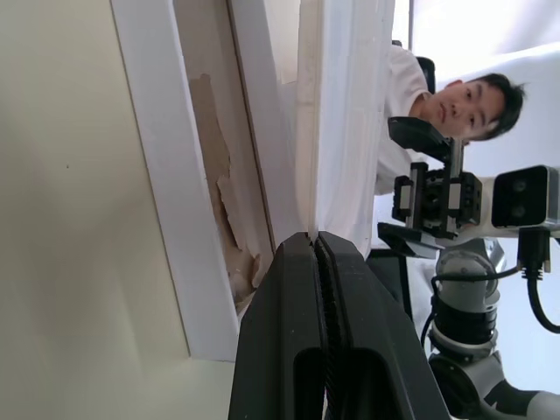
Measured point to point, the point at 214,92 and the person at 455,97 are 0.90 meters apart.
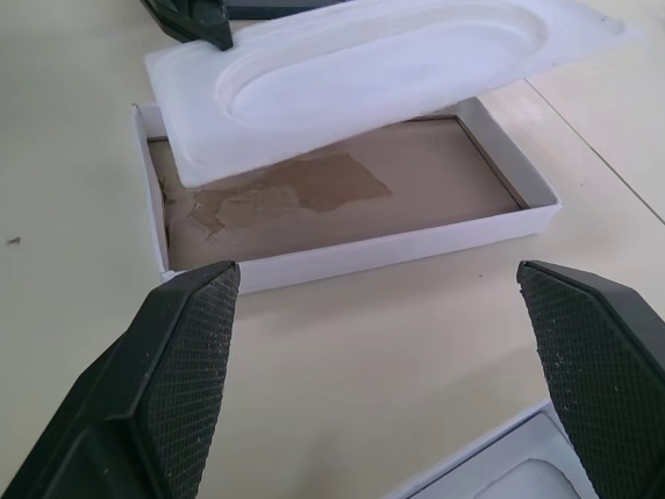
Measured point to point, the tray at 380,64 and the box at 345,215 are 0.07 meters apart.
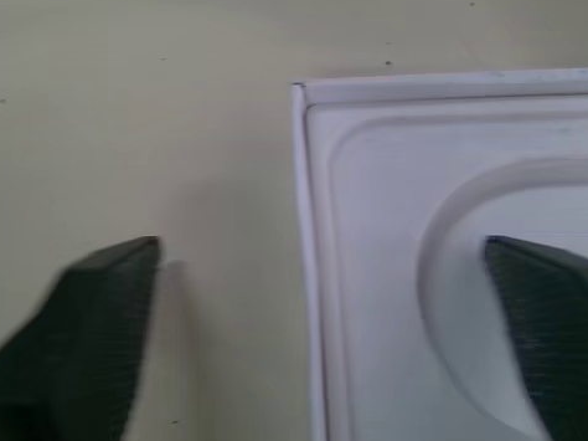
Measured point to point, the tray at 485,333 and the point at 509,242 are 0.02 meters apart.
